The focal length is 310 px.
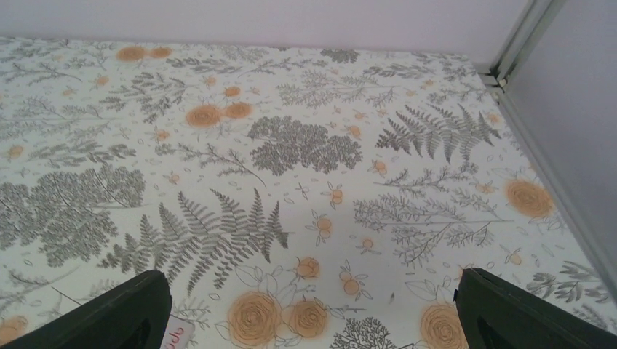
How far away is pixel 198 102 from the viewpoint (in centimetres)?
38.2

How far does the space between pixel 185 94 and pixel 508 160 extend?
392 mm

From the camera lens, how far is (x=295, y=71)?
43.3cm

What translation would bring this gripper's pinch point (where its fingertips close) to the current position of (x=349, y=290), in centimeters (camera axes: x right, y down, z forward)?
(3.0, 5.7, 15.5)

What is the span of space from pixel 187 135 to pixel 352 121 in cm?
19.1

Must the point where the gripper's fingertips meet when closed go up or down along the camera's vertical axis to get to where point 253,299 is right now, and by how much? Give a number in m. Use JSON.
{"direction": "down", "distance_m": 0.061}

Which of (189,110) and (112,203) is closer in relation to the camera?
(112,203)

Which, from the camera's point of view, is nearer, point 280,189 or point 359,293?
point 359,293

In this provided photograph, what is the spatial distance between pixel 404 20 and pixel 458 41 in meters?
0.10

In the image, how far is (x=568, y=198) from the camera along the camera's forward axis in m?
0.33

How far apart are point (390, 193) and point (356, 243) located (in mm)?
69

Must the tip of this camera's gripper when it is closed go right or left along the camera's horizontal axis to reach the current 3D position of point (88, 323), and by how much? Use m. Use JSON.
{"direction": "left", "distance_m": 0.048}

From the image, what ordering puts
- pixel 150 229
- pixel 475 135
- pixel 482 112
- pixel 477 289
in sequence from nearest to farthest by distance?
pixel 477 289 < pixel 150 229 < pixel 475 135 < pixel 482 112

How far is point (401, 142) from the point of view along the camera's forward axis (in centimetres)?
35.8

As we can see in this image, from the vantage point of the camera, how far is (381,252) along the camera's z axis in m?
0.27

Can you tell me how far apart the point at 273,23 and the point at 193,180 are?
27.0 cm

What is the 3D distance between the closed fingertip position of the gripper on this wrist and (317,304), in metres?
0.16

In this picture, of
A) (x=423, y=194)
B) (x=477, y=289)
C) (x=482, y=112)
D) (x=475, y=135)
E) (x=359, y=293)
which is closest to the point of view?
(x=477, y=289)

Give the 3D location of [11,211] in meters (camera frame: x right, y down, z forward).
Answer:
(-0.268, 0.031, 0.278)

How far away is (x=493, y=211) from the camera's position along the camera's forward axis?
1.001ft

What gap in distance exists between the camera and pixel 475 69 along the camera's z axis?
0.49 metres

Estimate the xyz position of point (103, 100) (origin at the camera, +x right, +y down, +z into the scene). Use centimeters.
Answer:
(-25.1, -9.3, 37.7)

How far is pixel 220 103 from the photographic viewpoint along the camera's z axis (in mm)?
384

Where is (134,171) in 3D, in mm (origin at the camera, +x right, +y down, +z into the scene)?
(-176, -5, 313)

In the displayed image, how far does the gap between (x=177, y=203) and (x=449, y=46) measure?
45.0cm

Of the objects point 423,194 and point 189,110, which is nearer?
point 423,194

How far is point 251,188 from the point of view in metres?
0.31
